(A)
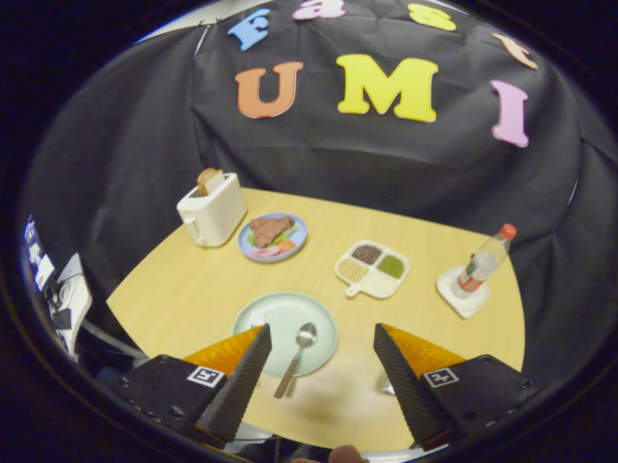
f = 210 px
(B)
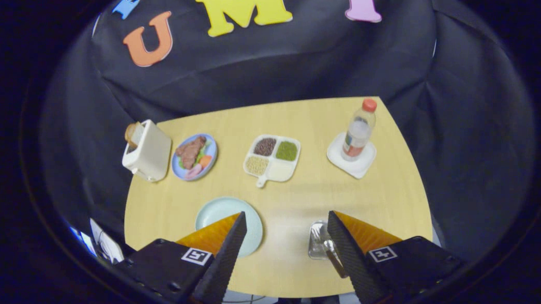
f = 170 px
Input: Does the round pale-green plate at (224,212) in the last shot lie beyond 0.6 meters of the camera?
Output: no
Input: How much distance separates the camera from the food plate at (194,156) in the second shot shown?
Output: About 0.556 meters.
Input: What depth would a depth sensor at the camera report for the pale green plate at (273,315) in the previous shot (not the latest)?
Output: I'd say 0.377 meters.
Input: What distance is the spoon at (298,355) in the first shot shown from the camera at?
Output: Depth: 0.298 meters.
